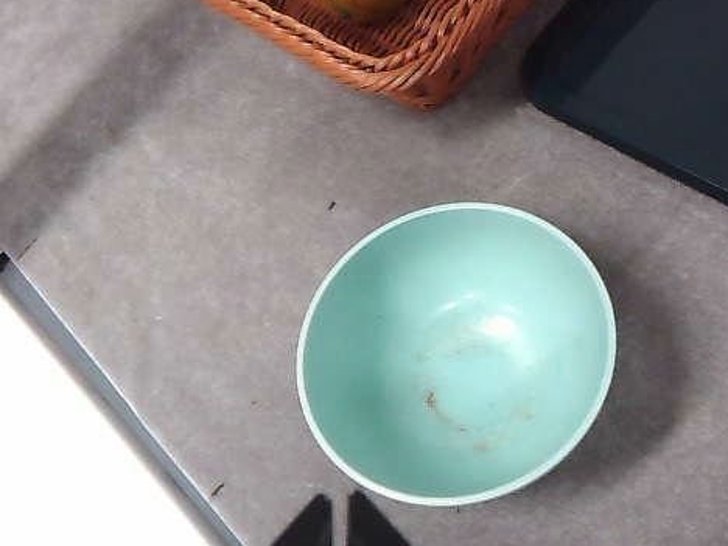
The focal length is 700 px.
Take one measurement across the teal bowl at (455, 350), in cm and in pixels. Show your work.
Actual span ≈ 11.9 cm
Opposite edges: (297, 354), (615, 354)
Apparent span = 615 − 297 = 318 px
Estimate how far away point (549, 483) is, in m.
0.285
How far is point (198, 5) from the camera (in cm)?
47.1
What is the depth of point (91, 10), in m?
0.517
